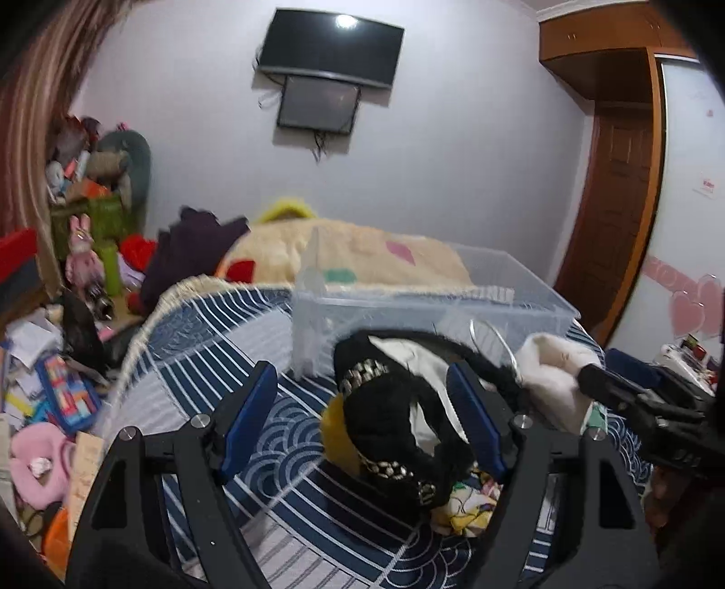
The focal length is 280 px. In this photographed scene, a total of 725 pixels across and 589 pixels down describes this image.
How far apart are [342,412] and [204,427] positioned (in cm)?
6.2

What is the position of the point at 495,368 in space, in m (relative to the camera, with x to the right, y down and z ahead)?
(0.082, 0.046, 0.154)

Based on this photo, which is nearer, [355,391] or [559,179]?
[355,391]

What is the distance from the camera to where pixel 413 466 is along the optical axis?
0.086m

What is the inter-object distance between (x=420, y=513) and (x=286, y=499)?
77 millimetres

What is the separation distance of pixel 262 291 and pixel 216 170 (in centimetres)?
136.2

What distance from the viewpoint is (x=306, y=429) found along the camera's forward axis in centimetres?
16.7

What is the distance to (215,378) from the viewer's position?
0.191m

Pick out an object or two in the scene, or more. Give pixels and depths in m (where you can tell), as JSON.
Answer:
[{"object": "TV", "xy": [330, 45]}, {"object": "black bag", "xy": [385, 407], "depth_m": 0.095}]

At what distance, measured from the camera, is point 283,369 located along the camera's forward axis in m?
0.214

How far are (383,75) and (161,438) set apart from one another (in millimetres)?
1642

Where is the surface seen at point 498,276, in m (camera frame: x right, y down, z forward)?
(0.187, -0.024, 0.354)

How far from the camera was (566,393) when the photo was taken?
0.133 metres

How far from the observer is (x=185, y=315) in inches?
9.69

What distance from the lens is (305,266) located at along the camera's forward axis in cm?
20.9

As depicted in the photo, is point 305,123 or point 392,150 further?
point 392,150

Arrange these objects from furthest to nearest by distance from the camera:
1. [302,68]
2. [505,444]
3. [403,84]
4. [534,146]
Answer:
[534,146], [403,84], [302,68], [505,444]

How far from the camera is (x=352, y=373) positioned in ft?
0.353
